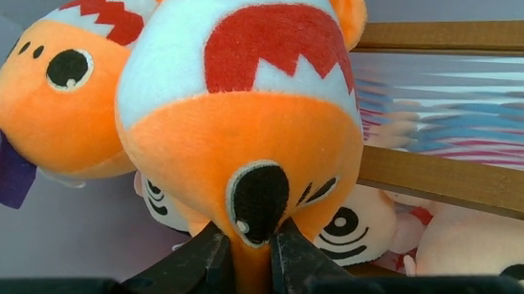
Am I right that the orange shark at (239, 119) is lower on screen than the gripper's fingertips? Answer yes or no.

No.

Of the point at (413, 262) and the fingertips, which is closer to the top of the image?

The fingertips.

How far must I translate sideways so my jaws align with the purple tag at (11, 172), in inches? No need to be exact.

5in left.

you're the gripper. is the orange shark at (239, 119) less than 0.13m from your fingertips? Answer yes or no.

Yes.

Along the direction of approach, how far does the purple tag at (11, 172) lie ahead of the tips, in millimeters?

36mm.

